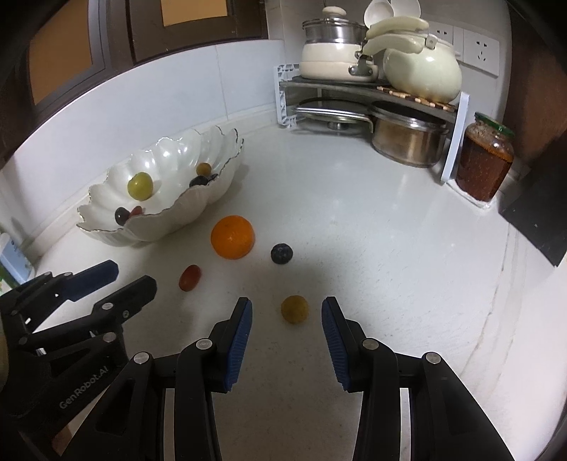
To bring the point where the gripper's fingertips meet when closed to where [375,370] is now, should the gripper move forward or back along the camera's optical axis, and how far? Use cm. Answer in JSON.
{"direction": "back", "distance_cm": 7.0}

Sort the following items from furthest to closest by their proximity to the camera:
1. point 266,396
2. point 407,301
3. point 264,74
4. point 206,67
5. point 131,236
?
point 264,74
point 206,67
point 131,236
point 407,301
point 266,396

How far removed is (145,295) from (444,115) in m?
0.413

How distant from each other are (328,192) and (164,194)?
10.42 inches

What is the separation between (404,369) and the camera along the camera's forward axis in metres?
0.060

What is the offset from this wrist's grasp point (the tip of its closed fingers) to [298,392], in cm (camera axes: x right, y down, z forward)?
(0.8, 7.3, 0.6)

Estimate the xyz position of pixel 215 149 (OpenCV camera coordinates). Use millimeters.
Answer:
(-124, -164, 342)

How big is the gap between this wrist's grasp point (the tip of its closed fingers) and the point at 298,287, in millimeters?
69

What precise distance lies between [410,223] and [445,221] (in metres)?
0.062

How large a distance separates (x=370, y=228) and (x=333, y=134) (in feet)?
1.054

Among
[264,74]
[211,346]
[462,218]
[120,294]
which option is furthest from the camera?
[264,74]

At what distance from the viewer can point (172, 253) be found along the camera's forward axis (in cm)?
23.8

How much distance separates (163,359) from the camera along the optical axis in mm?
65

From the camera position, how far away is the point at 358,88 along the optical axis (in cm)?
30.0

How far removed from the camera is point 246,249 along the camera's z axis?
0.217 meters

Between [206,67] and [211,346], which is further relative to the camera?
[206,67]

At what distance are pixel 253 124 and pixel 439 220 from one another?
18.36 inches

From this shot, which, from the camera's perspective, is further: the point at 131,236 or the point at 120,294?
the point at 131,236

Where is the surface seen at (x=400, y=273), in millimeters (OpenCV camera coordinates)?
(114, 29, 198)

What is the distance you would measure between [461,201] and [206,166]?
430 millimetres

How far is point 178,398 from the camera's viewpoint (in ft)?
0.153

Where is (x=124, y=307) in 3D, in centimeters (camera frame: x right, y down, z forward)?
(-9.5, 3.7, 9.8)

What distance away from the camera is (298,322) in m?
0.168

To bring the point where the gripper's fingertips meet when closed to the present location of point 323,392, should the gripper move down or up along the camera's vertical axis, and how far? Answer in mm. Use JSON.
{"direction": "down", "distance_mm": 73}

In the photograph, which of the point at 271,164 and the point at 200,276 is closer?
the point at 200,276

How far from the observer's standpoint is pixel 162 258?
0.234m

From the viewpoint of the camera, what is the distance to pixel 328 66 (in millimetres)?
308
